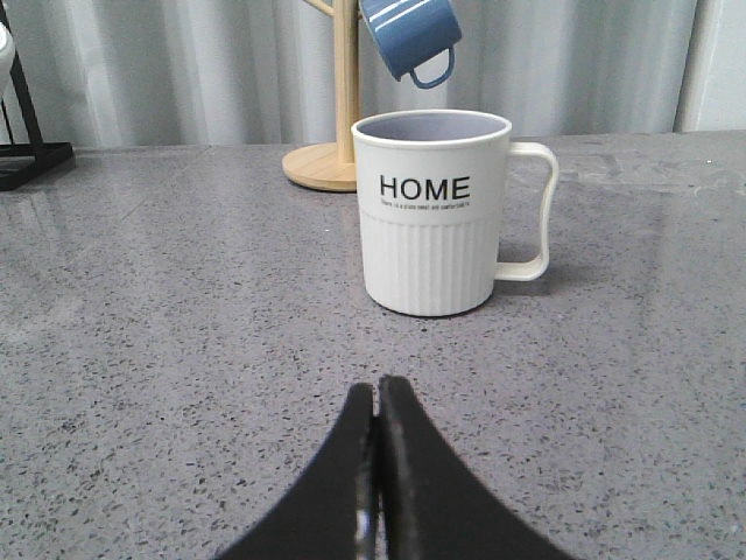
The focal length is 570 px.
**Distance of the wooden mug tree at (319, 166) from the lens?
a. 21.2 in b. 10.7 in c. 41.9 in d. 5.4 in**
a

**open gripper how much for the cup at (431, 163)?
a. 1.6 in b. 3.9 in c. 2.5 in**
b

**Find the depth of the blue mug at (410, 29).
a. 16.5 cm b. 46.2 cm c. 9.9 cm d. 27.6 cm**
b

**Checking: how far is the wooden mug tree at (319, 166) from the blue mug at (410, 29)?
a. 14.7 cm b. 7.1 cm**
a

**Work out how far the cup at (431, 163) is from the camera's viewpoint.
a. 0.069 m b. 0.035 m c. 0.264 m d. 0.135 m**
c

